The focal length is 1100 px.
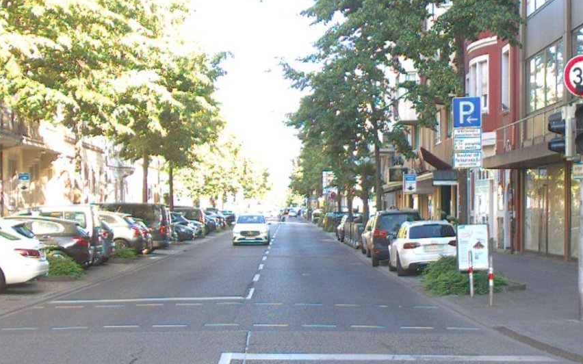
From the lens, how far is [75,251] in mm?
29230

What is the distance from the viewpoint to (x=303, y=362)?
12.0 meters

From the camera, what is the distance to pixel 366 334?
49.4 ft

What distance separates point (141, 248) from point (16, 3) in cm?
1406

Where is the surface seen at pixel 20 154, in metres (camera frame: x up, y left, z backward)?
(1.14, 11.99, -50.15)

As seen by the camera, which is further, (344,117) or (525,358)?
(344,117)

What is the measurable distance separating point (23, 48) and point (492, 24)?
398 inches

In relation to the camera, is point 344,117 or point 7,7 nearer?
point 7,7

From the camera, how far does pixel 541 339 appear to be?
13936 millimetres

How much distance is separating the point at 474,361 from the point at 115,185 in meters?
66.2

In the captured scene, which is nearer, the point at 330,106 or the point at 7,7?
the point at 7,7

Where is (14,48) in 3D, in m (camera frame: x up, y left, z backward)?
(2.82, 6.13, -25.11)

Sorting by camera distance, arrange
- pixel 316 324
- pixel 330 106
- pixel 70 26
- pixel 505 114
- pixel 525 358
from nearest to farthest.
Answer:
pixel 525 358 → pixel 316 324 → pixel 70 26 → pixel 505 114 → pixel 330 106

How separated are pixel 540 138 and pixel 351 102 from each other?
44.6 ft

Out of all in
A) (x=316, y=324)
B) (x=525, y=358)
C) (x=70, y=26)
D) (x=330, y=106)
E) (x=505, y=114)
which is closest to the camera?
(x=525, y=358)

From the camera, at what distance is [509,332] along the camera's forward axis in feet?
50.3

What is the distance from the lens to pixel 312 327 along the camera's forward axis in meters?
16.0

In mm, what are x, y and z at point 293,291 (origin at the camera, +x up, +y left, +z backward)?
(-2224, -56, -23428)

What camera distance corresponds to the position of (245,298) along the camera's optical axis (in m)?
21.4

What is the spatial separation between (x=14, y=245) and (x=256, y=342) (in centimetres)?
998

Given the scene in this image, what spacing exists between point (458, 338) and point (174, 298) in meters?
8.47

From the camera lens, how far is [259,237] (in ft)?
182

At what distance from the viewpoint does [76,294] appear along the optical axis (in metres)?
23.7
